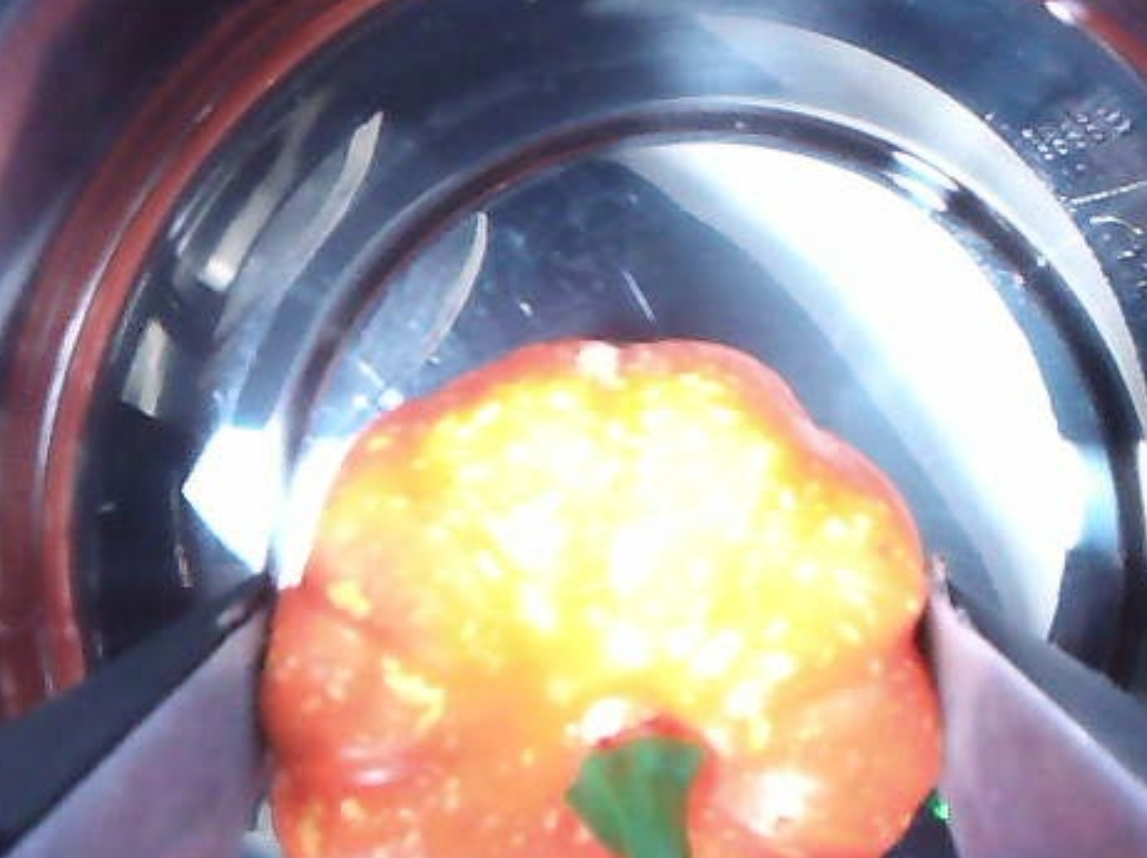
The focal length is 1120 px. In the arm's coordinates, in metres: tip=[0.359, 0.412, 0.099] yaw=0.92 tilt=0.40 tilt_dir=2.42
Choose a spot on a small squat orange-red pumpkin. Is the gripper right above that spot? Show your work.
Small squat orange-red pumpkin: at (605, 618)
Spot straight below the gripper: (598, 603)
Offset right in the picture ≈ 0.000 m
Offset up in the picture ≈ 0.004 m
Picture right, in the arm's axes = (cos(yaw), sin(yaw)) = (cos(0.92), sin(0.92)) = (0.606, 0.796)
Picture up, in the arm's axes = (-sin(yaw), cos(yaw)) = (-0.796, 0.606)
Move = offset right · picture right + offset up · picture up = 0.000 · (0.606, 0.796) + 0.004 · (-0.796, 0.606) = (-0.003, 0.002) m
New position = tip + move = (0.359, 0.412) + (-0.003, 0.002) = (0.356, 0.414) m
Length of the move = √((-0.003)² + 0.002²) = 0.004 m
Lined up (within 0.02 m)? 0.004 < 0.02, so yes
